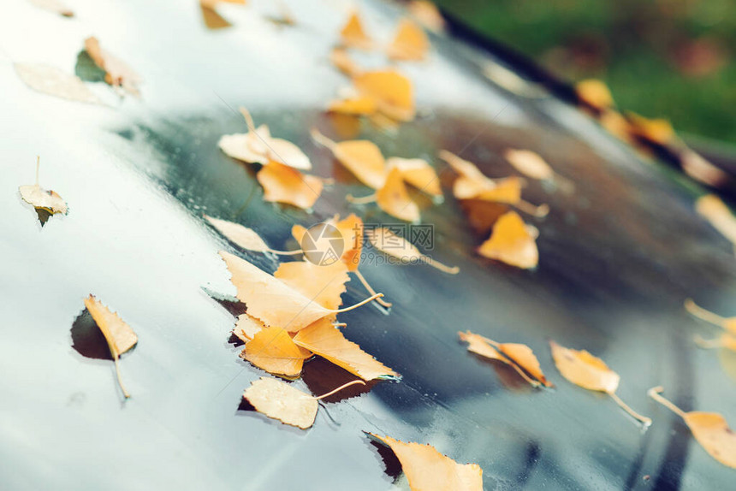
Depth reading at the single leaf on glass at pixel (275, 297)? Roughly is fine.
Looks like 12 in.
